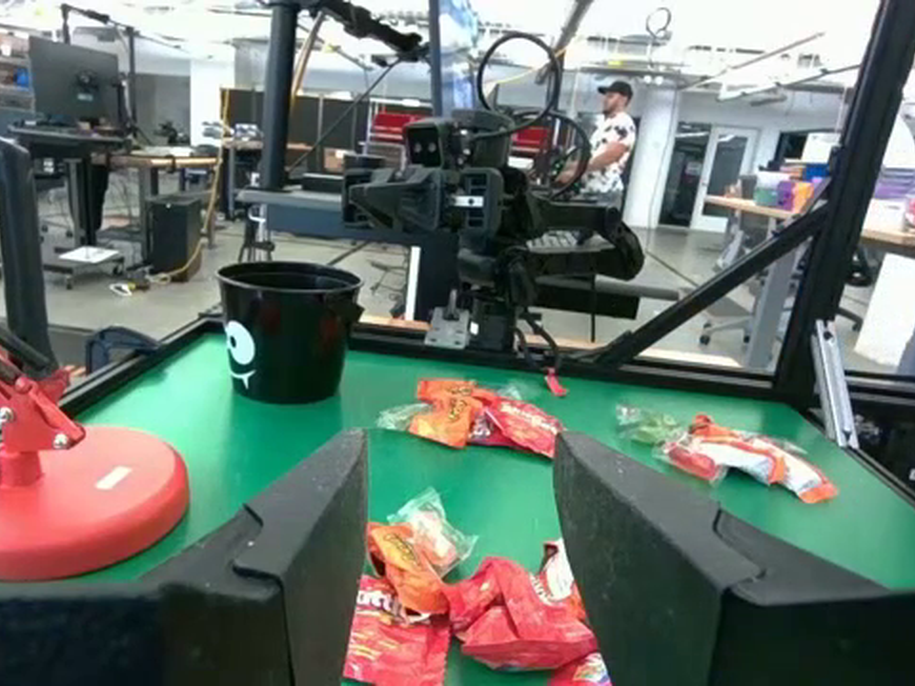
If I push the black bucket at pixel (294, 311) from its right side, will it move toward the centre or away from the centre of the photo?
A. away from the centre
B. toward the centre
A.
From the middle of the image, which direction, right or left, should a sideways sweep go so that it reaches the border having never met the black bucket at pixel (294, 311)?
A. left
B. right
B.
